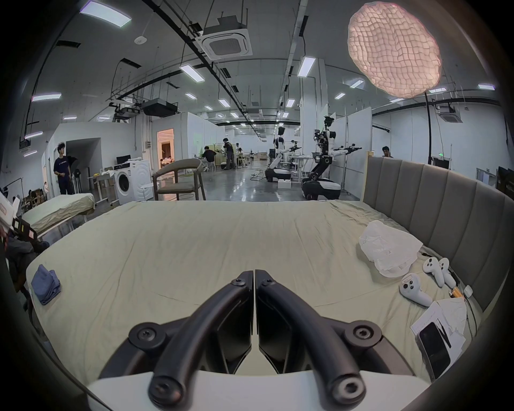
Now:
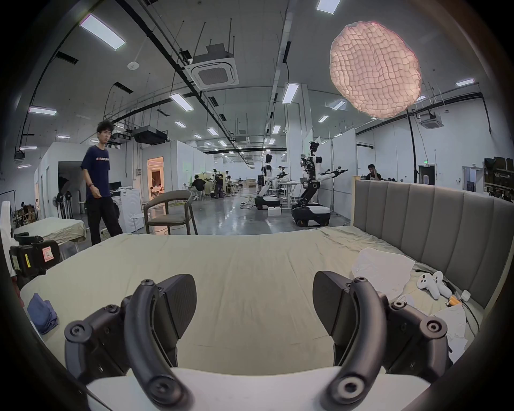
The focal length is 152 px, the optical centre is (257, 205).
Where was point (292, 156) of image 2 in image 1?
[306, 131]
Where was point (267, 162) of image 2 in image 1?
[280, 134]
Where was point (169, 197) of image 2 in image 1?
[178, 165]
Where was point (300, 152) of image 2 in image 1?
[314, 127]
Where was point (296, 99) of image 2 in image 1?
[312, 73]
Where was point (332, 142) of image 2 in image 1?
[347, 120]
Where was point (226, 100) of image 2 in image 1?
[238, 72]
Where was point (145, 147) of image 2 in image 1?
[155, 120]
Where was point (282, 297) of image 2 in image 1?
[286, 261]
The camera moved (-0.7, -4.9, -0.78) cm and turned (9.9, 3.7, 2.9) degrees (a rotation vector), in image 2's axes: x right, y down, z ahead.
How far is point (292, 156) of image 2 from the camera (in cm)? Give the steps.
In image 1: (306, 131)
Lens distortion: too large to triangulate
Depth by eye ≈ 590.5 cm
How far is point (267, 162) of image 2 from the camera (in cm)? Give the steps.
In image 1: (280, 134)
Lens distortion: too large to triangulate
Depth by eye ≈ 416.9 cm
